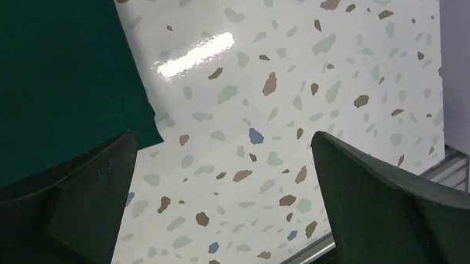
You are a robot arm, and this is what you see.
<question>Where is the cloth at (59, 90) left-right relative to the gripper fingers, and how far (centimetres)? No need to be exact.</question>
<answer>Left 12 centimetres</answer>
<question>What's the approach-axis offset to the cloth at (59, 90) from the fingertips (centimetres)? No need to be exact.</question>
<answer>7 centimetres</answer>
